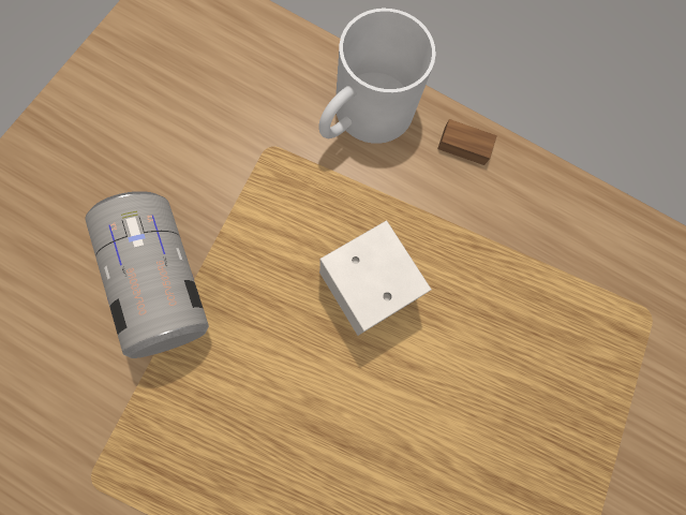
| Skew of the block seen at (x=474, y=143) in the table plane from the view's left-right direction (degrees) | 20 |
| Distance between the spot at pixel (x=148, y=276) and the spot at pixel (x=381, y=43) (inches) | 11 |
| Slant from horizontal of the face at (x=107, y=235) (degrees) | 20 |
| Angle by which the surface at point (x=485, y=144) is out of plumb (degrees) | 90 |
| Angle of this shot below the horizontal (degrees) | 76 |
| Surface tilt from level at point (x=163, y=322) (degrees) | 17 |
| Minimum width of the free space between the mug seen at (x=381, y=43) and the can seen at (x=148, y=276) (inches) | 6 |
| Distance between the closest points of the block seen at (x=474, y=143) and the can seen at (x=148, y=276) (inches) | 10 |
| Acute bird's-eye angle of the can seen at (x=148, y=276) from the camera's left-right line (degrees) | 69 |
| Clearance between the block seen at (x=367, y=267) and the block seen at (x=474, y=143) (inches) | 4 |
